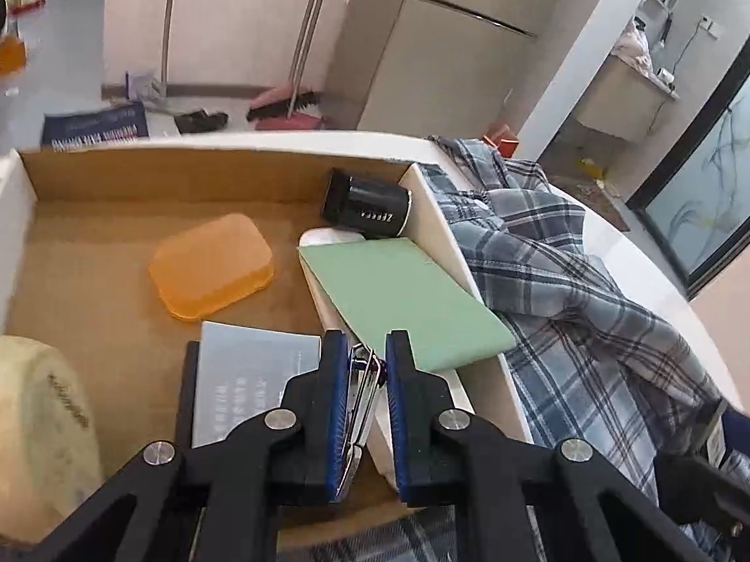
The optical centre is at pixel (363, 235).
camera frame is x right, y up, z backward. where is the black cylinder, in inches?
(0.0, 0.7, -8.5)
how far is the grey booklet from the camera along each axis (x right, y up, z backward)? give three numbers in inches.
(-1.6, -2.1, -5.2)
